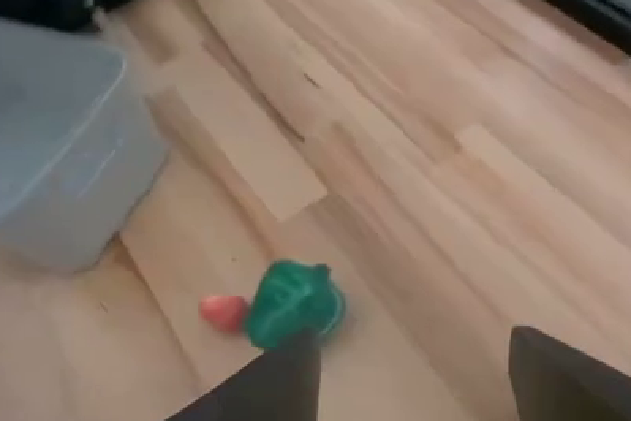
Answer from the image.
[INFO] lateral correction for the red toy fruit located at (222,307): left
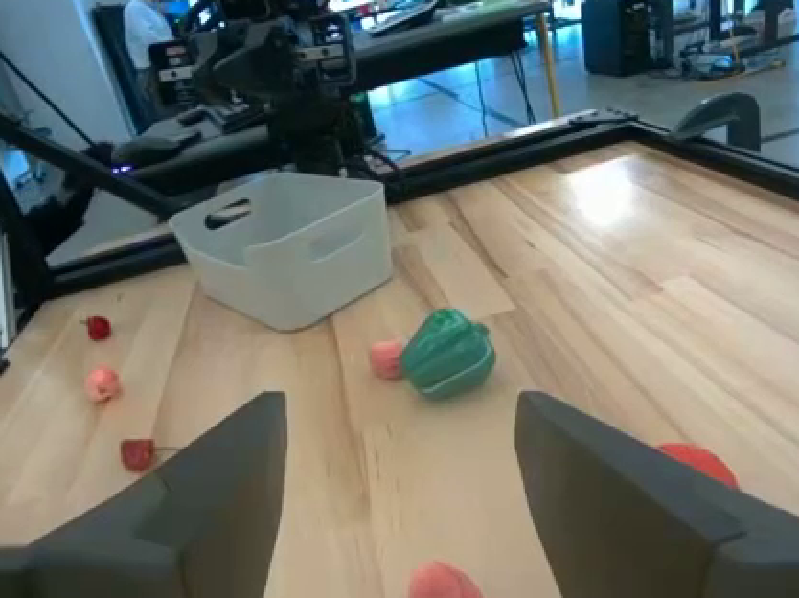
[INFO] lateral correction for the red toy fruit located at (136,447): left
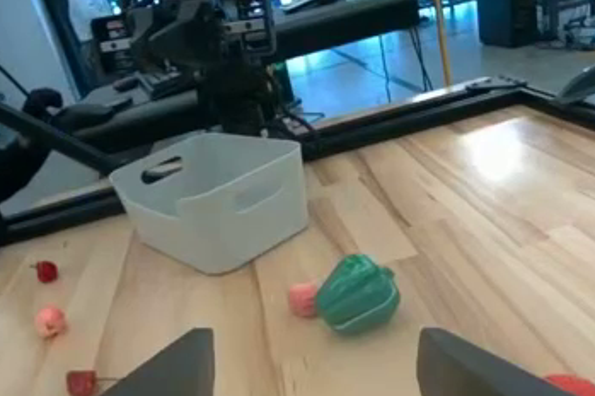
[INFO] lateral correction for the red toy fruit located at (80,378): left
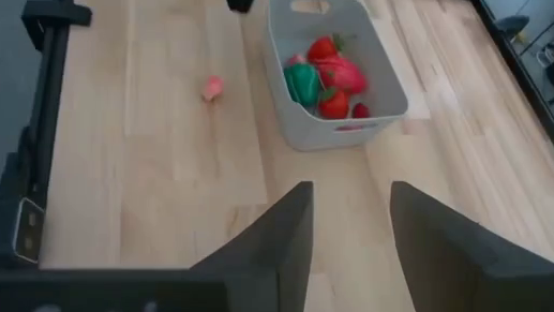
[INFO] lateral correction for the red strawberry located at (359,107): right
